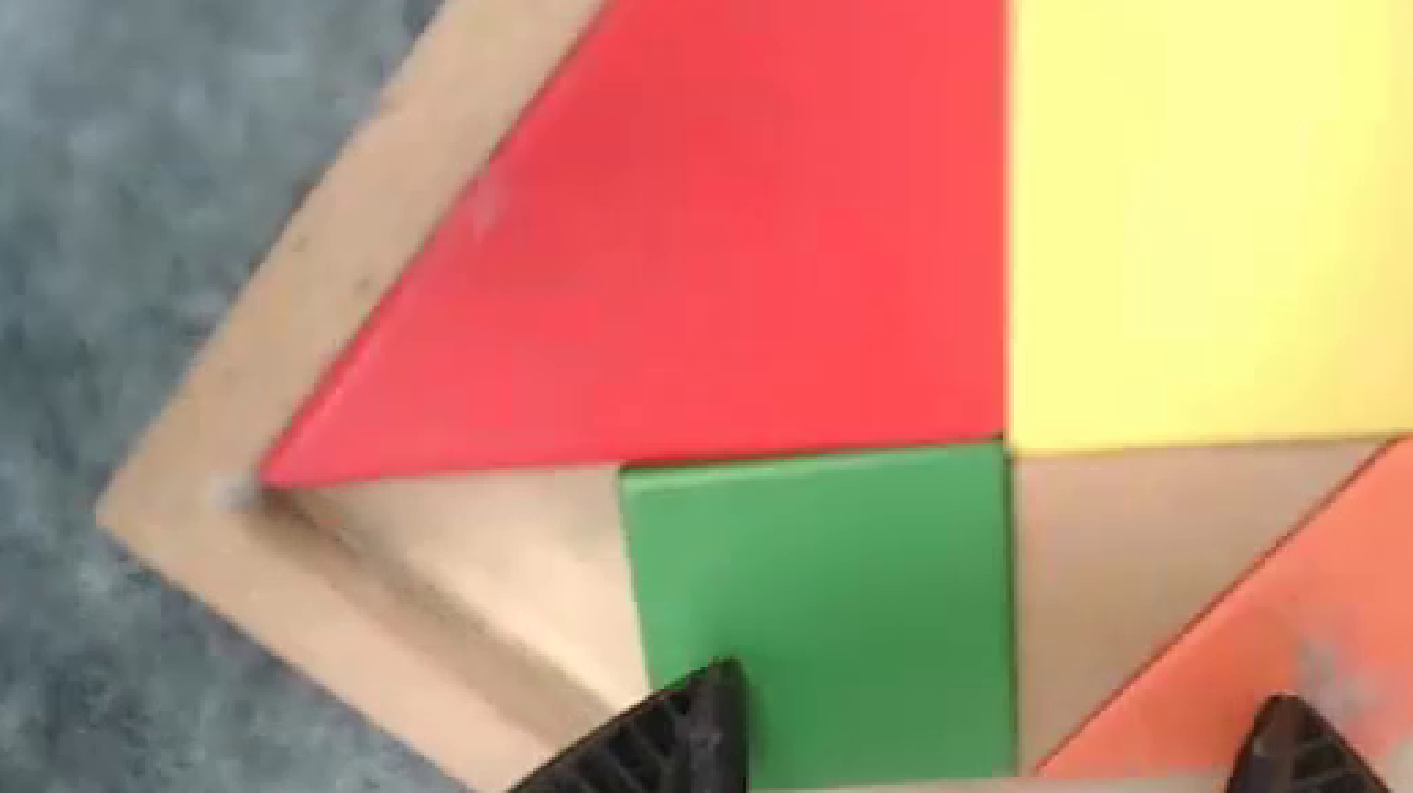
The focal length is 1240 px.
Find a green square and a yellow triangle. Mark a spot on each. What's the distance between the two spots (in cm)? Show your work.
Green square: at (832, 613), depth ~ 12.8 cm
Yellow triangle: at (1283, 190), depth ~ 11.0 cm
Offset in the image plane ~ 5.6 cm
Depth offset = 12.8 - 11.0 = 1.8 cm
Total distance = sqrt(offset in the image plane**2 + depth offset**2) = sqrt(5.6**2 + 1.8**2) = 5.9 cm
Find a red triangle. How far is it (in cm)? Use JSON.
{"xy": [706, 239], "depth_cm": 11.2}
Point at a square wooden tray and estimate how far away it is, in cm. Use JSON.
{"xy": [463, 682], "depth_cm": 12.8}
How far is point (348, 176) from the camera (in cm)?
11.1
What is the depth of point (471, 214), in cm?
11.2
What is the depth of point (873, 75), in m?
0.107
